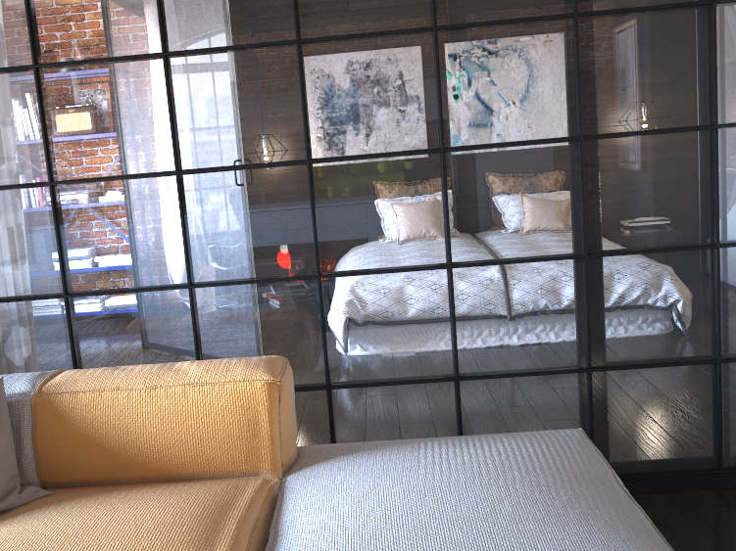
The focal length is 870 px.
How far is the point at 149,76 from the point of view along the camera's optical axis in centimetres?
275

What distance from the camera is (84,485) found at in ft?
7.75

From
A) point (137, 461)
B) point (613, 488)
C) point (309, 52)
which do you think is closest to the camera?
point (613, 488)

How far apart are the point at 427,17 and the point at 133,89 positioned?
960mm

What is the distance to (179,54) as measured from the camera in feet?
8.98

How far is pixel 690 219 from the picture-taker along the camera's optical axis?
9.24 ft

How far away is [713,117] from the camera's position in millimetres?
2767

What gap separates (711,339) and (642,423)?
35 centimetres

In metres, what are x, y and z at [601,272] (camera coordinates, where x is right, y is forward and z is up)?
(0.75, 2.84, 0.01)

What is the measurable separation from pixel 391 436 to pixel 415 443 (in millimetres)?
465

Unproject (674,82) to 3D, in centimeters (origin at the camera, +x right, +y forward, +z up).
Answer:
(95, 276, 60)

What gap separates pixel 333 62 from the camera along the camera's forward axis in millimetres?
2747

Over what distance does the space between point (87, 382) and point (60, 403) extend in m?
0.10

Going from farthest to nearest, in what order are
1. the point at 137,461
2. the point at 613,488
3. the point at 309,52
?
1. the point at 309,52
2. the point at 137,461
3. the point at 613,488

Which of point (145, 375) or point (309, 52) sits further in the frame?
point (309, 52)

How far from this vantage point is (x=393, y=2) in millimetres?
2721

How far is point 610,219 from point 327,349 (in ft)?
3.29

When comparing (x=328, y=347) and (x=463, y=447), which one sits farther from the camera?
(x=328, y=347)

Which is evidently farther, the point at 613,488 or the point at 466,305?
the point at 466,305

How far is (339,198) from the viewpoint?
281cm

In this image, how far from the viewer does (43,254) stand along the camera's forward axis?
112 inches

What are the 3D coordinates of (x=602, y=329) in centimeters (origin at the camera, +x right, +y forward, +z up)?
(76, 287, -18)

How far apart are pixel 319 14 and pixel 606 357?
1.44 metres
